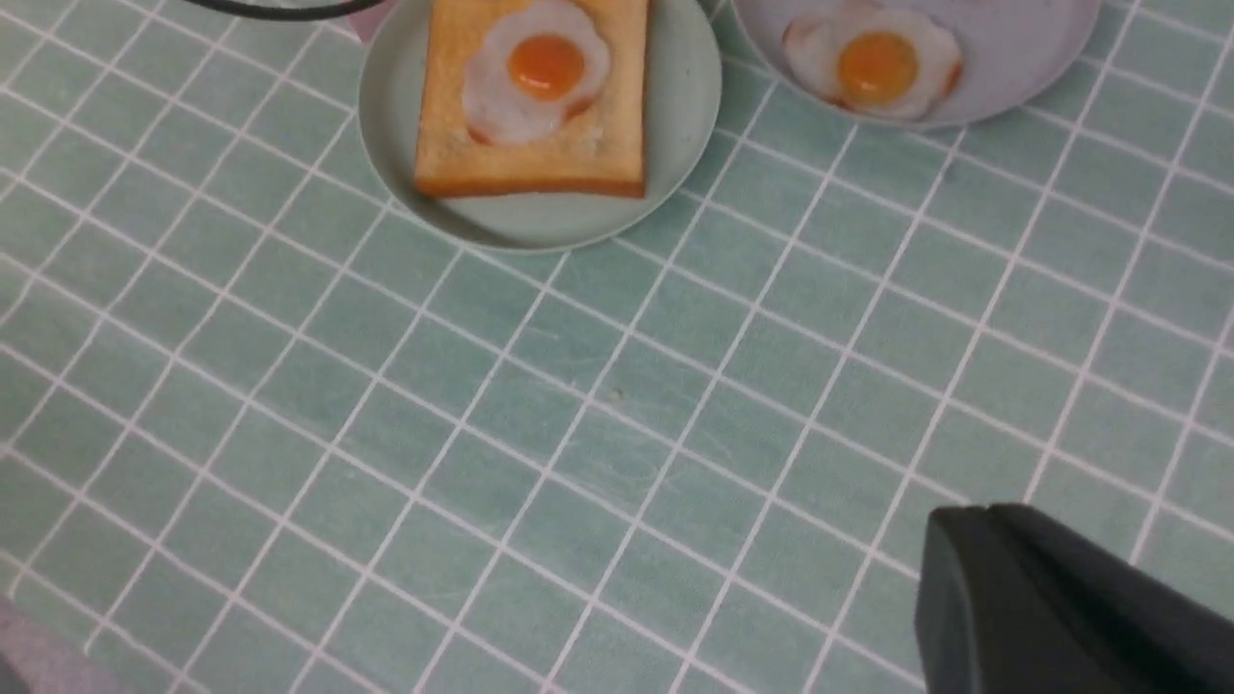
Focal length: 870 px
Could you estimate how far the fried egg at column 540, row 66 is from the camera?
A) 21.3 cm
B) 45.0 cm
B
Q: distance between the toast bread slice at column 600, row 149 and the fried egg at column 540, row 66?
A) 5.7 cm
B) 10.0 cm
A
